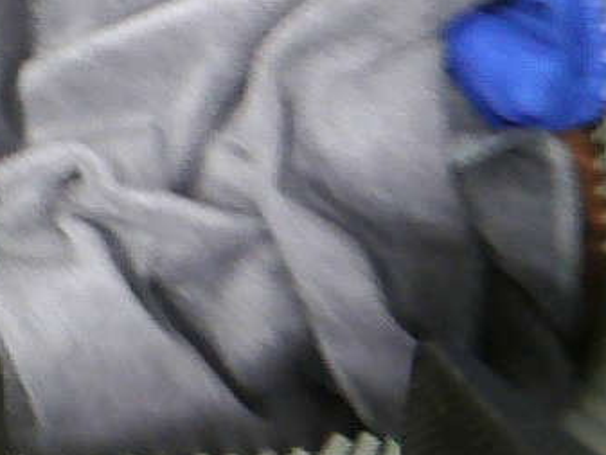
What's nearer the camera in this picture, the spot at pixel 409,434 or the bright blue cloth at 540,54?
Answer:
That's the spot at pixel 409,434.
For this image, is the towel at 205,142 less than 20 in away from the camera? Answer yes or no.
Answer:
yes
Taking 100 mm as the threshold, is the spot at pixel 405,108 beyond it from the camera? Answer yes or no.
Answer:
yes
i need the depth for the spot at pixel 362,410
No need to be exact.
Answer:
It's 28 cm away.
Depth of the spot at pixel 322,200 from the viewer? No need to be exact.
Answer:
The spot at pixel 322,200 sits about 29 cm away.
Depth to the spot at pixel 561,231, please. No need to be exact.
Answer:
Approximately 29 cm.
